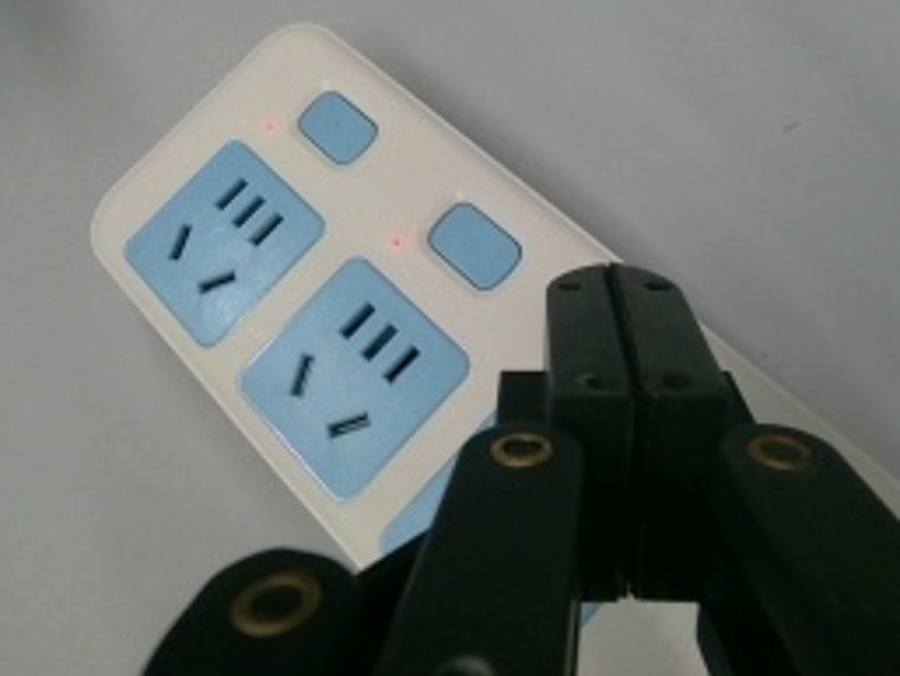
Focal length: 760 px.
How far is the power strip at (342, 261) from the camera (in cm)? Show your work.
Real size ≈ 7.0 cm
Opposite edges: (225, 411), (448, 127)
Size in the image = √((448 − 225)² + (411 − 127)²) = 361 px
Distance = focal length × real size / size in the image = 760 × 7.0 / 361 = 14.7 cm
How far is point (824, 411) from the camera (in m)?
0.148
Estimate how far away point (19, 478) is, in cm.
18.1
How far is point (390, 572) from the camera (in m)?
0.063
